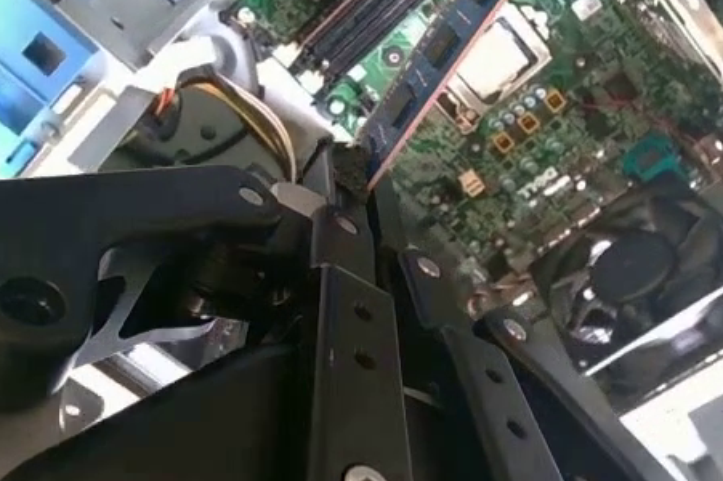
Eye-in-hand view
[request] Let's figure out how wide the fan at <637, 279> is.
[reply] 9.0cm
[request] From this vantage point, how far off is the fan at <637, 279>?
[reply] 30.3cm
